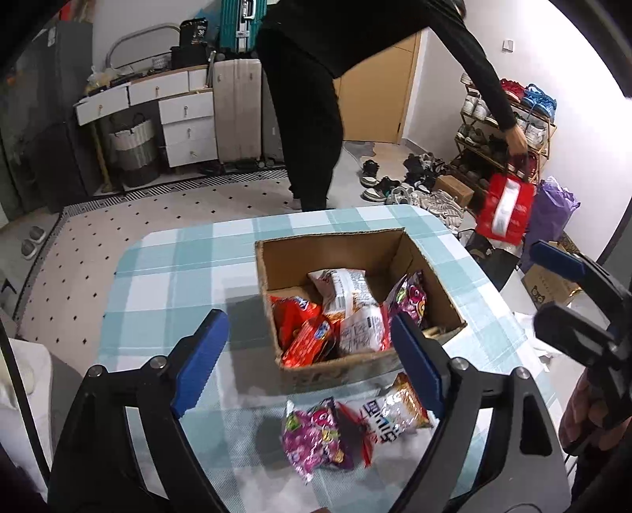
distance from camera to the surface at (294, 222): 0.54 m
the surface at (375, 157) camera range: 2.28 m
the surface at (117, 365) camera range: 0.26 m
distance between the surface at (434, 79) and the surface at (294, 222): 2.67 m
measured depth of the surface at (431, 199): 1.58 m
